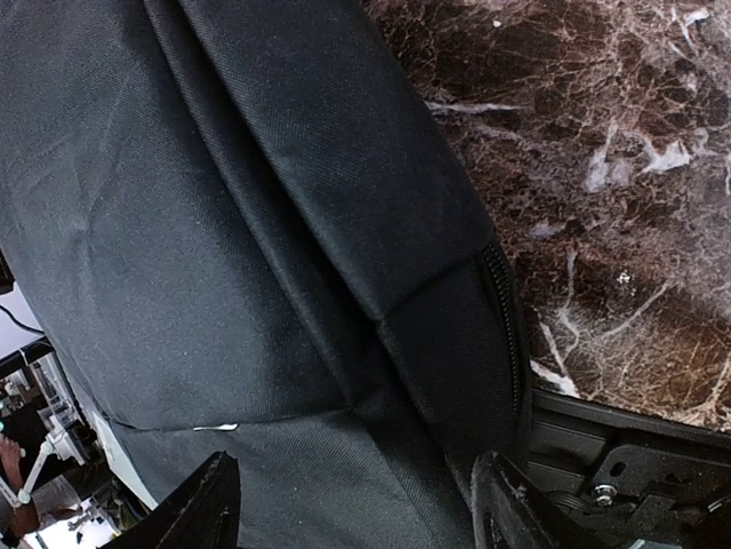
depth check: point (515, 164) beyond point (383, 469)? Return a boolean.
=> true
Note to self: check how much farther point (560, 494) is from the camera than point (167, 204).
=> 0.068 m
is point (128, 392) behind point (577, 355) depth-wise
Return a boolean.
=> true
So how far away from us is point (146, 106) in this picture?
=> 0.097 m
